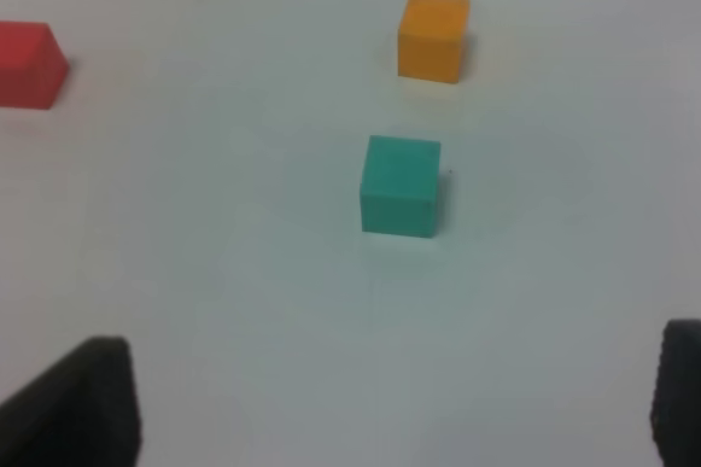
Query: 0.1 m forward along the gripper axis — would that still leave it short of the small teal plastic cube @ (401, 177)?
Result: yes
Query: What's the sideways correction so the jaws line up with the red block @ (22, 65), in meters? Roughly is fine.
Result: left: 0.21 m
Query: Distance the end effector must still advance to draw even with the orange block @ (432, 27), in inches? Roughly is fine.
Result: 14 in
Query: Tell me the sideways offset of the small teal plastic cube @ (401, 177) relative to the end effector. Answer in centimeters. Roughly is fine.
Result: right: 2 cm
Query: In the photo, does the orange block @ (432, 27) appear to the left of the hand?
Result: no
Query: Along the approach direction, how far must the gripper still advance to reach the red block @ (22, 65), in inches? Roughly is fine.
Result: 14 in
